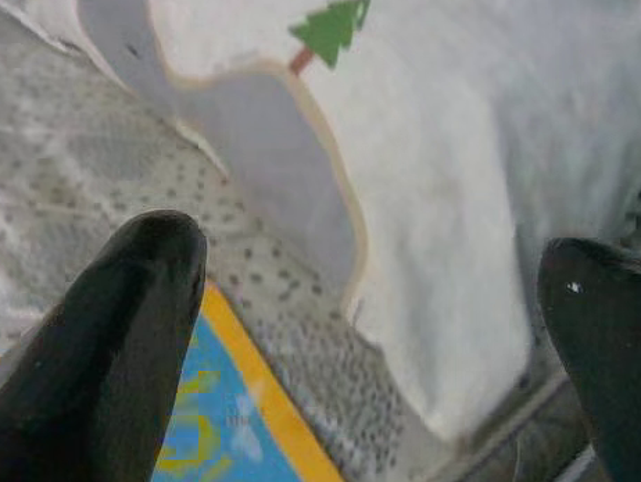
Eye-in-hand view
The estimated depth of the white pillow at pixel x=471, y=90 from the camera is 11.1 inches.
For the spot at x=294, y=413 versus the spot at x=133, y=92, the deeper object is the spot at x=133, y=92.
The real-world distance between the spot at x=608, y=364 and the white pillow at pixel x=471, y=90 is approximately 8.9 inches.
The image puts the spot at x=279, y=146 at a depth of 12.7 inches.
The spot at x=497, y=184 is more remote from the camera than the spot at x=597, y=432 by 7.4 inches.
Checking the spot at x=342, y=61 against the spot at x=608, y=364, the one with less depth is the spot at x=608, y=364.
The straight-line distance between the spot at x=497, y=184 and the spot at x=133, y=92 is 13.7 inches.
